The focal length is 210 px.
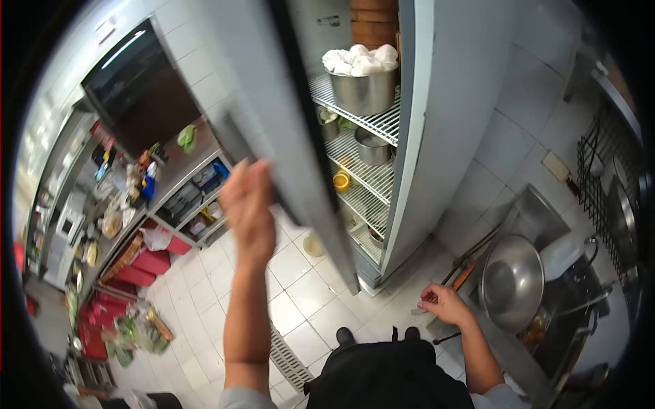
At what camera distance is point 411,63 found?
0.585ft

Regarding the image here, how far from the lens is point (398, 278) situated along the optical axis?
4.486ft

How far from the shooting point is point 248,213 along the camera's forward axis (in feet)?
0.625

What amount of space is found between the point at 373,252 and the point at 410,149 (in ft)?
2.728

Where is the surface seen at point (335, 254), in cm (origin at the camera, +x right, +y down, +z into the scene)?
(0.8, 7.8, 41.7)

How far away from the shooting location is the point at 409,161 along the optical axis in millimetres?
316

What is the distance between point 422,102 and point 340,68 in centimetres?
20.4

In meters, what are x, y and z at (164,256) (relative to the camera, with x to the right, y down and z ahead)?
(-1.752, 0.432, 1.630)

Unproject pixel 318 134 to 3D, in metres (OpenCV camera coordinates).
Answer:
(-0.011, -0.069, 0.169)

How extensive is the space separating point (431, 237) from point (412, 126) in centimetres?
125.4

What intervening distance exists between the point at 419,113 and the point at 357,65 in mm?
177

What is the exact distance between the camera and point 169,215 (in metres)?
1.312

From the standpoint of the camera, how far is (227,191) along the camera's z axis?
19.2 centimetres

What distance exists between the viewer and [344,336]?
4.124 ft

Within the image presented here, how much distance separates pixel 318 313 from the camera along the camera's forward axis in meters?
1.400

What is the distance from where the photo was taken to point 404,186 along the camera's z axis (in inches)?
14.81
